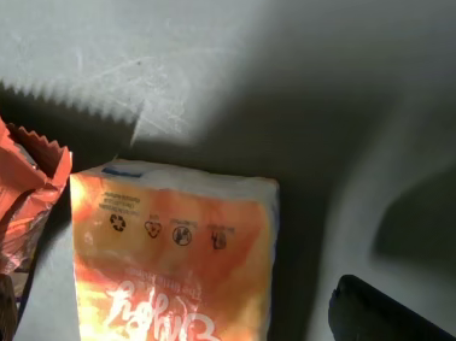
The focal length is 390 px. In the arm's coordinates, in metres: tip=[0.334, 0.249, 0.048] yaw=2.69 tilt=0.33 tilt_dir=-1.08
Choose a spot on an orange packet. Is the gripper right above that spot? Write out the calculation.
Orange packet: pixel (175, 224)
Going straight down, the gripper lands at: (169, 294)
Error right in the image ≈ 0.000 m
Error up in the image ≈ 0.018 m
Image right, in the arm's axes = (cos(yaw), sin(yaw)) = (cos(2.69), sin(2.69)) = (-0.900, 0.436)
Image up, in the arm's axes = (-sin(yaw), cos(yaw)) = (-0.436, -0.900)
Move = error right × image right + error up × image up = 0.000 × (-0.900, 0.436) + 0.018 × (-0.436, -0.900) = (-0.008, -0.016) m
New position = tip + move = (0.334, 0.249) + (-0.008, -0.016) = (0.326, 0.233) m
Distance to move = √((-0.008)² + (-0.016)²) = 0.018 m
Lined up (within 0.02 m)? 0.018 < 0.02, so yes
